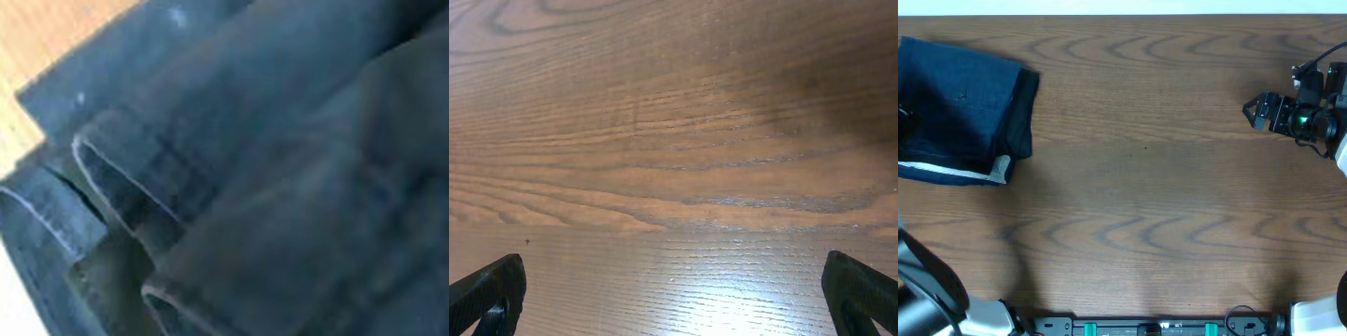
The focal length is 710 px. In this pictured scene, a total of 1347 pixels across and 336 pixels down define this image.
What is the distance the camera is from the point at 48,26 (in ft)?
0.814

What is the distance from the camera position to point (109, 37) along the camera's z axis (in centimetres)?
23.7

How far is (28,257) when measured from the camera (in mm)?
209

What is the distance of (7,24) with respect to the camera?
9.74 inches

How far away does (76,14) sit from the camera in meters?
0.249

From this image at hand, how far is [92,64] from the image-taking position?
0.237m

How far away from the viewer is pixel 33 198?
0.194 meters

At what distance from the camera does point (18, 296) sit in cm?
23.8

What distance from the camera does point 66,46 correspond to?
24.8cm
